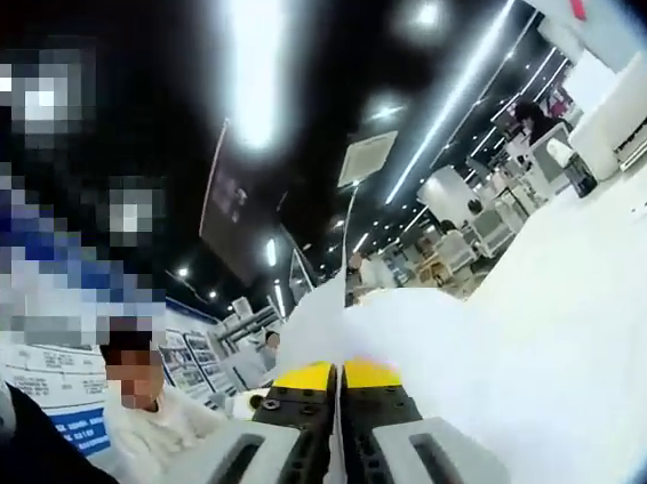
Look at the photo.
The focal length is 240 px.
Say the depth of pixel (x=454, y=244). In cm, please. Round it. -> 315 centimetres
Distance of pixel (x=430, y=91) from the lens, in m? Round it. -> 2.91 metres
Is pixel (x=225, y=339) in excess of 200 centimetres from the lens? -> yes
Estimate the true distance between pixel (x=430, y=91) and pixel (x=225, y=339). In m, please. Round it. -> 5.79 metres
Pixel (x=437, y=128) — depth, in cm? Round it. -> 378 centimetres
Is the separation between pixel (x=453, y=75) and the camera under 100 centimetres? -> no
